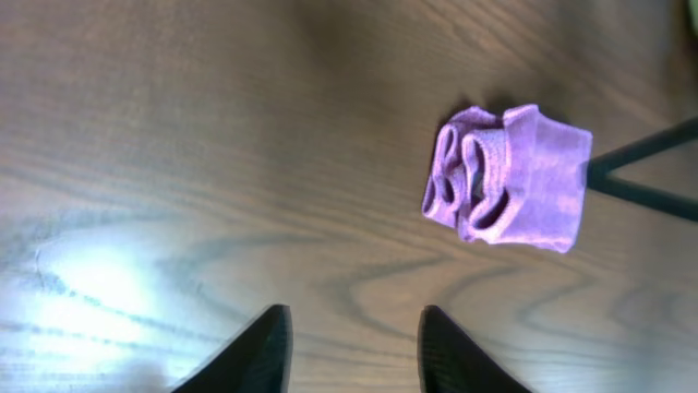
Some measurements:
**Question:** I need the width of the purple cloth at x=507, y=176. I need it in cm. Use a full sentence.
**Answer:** Edge to edge, the purple cloth at x=507, y=176 spans 10.8 centimetres.

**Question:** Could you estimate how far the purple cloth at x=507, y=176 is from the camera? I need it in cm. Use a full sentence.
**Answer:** From where the picture was taken, the purple cloth at x=507, y=176 is about 27.9 centimetres away.

